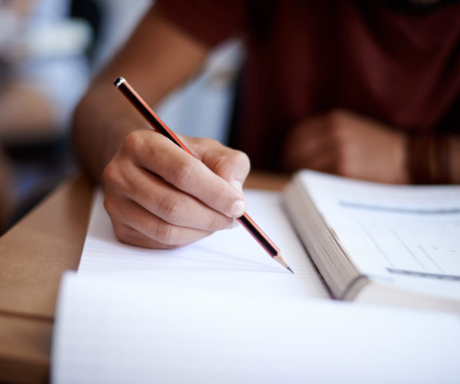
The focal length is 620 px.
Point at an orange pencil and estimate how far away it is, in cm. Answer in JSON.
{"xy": [176, 140], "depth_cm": 38.3}
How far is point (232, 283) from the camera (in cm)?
35.7
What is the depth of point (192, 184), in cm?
36.0
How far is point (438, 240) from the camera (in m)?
0.408
